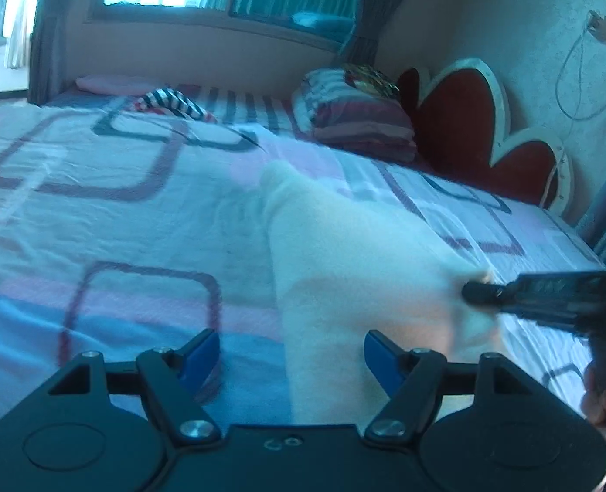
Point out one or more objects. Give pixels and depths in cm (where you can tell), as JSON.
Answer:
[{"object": "red scalloped headboard", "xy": [476, 128], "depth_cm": 121.6}, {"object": "striped pillow", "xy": [358, 110], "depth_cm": 131.6}, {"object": "striped folded garment", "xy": [170, 102], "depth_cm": 83.4}, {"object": "patterned bed sheet", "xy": [83, 233], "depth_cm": 22.7}, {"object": "cream knitted garment", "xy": [345, 268]}]

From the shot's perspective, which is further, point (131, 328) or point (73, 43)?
point (73, 43)

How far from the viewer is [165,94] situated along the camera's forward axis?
2.774 feet

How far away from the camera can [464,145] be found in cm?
128.6

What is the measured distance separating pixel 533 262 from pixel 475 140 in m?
0.98

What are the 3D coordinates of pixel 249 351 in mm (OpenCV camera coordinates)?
(-33, 66, 195)

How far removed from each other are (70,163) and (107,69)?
1.76 meters

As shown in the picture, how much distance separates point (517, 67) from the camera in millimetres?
1033

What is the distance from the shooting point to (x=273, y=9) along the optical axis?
75.56 inches

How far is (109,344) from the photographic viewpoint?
16.5 centimetres

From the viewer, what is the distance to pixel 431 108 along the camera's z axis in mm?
1515

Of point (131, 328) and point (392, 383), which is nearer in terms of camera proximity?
point (392, 383)

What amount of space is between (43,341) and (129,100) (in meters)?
1.51

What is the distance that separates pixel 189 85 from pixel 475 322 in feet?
6.34

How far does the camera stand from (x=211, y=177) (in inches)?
13.89

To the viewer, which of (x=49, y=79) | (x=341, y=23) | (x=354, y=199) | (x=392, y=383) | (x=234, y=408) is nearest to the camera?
(x=392, y=383)

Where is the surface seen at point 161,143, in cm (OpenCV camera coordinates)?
(-18.6, -13.7, 38.6)

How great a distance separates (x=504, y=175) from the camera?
41.76 inches
